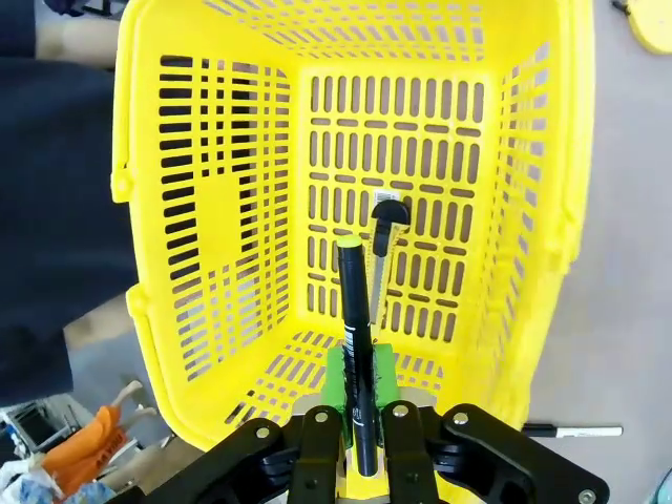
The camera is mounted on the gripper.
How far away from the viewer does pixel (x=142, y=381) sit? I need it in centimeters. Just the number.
234.8
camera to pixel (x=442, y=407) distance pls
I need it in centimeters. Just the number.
31.4
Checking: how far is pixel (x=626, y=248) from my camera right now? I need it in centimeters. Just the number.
28.3
